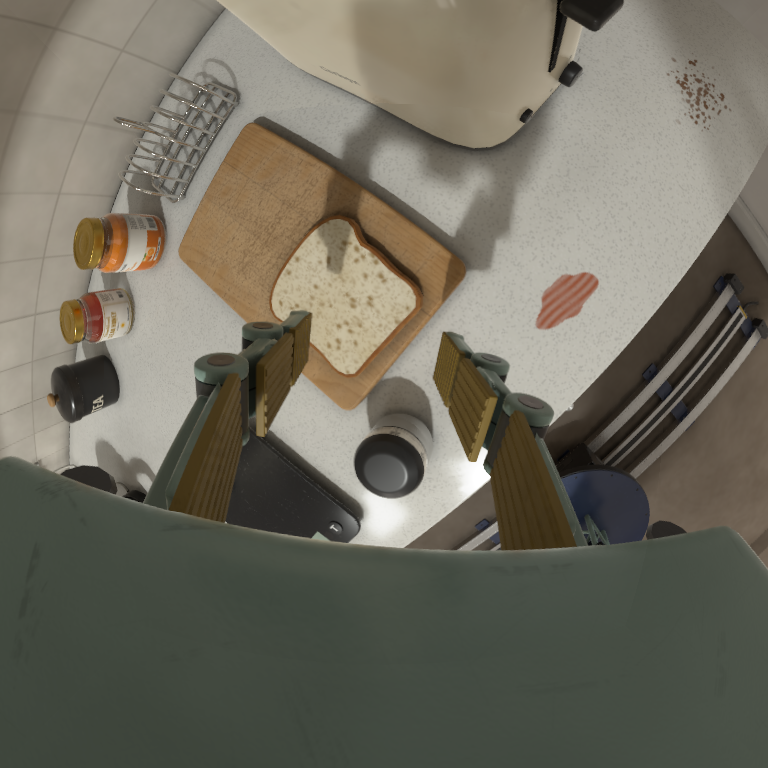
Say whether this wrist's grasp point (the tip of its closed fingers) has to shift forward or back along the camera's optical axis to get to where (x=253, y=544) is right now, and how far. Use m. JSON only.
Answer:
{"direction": "back", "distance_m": 0.170}

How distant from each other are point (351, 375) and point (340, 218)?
0.431 ft

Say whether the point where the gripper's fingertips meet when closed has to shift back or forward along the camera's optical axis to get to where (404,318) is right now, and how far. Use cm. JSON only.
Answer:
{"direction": "forward", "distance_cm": 7.5}

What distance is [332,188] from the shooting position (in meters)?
0.272

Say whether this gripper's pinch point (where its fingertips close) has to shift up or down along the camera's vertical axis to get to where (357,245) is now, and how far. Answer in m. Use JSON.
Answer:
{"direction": "up", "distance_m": 0.095}

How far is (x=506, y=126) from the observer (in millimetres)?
201

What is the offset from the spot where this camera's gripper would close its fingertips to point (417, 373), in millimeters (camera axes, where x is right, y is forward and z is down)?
(36, 122, 5)

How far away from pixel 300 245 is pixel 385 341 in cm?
11.0

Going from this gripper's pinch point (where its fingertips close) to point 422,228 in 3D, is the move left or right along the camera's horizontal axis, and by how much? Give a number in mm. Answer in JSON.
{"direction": "right", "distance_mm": 38}

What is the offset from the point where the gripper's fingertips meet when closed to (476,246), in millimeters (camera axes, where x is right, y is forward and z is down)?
(82, 75, -100)

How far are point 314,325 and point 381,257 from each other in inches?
3.22

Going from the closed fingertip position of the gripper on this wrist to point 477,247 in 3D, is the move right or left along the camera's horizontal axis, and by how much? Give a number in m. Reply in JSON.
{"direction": "right", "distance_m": 0.083}

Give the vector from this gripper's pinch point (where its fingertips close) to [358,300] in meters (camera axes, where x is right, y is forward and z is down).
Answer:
(-0.015, 0.082, -0.053)

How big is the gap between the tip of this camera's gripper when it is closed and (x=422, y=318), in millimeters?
99

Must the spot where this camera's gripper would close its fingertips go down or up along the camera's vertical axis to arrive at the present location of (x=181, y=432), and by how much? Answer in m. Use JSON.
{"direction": "down", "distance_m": 0.029}

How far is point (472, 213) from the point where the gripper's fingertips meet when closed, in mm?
165

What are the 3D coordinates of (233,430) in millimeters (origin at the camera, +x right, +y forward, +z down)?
(-49, 108, 15)

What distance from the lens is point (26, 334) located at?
1.179 feet

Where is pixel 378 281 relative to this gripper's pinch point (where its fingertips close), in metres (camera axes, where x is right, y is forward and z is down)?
(0.001, 0.072, -0.066)

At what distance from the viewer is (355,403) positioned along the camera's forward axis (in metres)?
0.323
